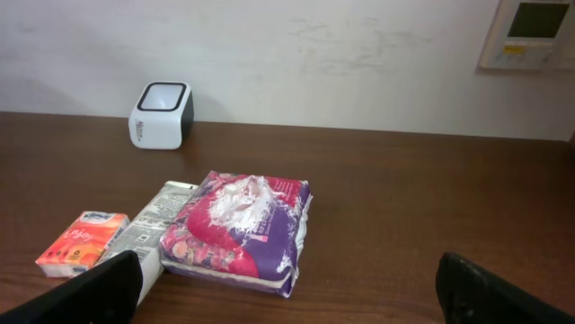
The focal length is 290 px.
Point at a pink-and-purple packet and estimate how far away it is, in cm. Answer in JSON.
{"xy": [232, 241], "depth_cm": 25.7}
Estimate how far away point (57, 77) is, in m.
0.61
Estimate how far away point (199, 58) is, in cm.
57.7
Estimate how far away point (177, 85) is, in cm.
55.6
